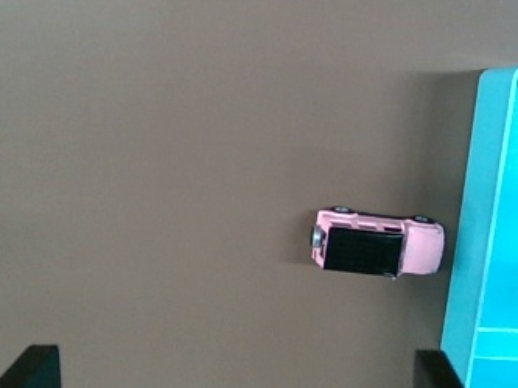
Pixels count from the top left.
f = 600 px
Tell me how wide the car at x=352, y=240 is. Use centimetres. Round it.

6

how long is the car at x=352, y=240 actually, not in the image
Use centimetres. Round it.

13

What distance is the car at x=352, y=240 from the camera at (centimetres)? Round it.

55

